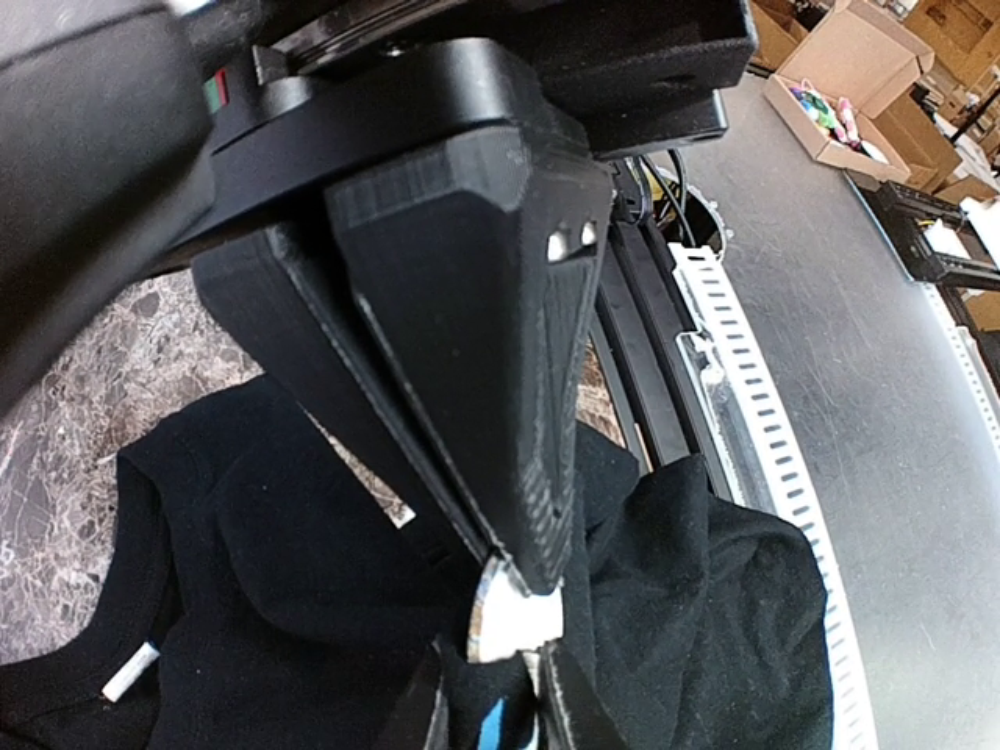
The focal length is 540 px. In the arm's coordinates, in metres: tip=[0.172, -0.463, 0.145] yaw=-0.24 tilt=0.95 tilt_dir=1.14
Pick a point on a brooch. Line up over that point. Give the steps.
Brooch: pixel (510, 625)
Spot straight below the gripper: (419, 653)
Error right in the picture ~ -0.002 m
Error up in the picture ~ 0.007 m
Picture right, in the arm's axes = (cos(yaw), sin(yaw)) = (cos(-0.24), sin(-0.24)) = (0.971, -0.238)
Picture up, in the arm's axes = (-sin(yaw), cos(yaw)) = (0.238, 0.971)
Move = error right * picture right + error up * picture up = -0.002 * (0.971, -0.238) + 0.007 * (0.238, 0.971) = (0.000, 0.007) m
New position = tip + move = (0.172, -0.463) + (0.000, 0.007) = (0.172, -0.456) m
Length of the move = sqrt(0.000**2 + 0.007**2) = 0.007 m
Lined up before the move (within 0.02 m)? 0.007 < 0.02, so yes
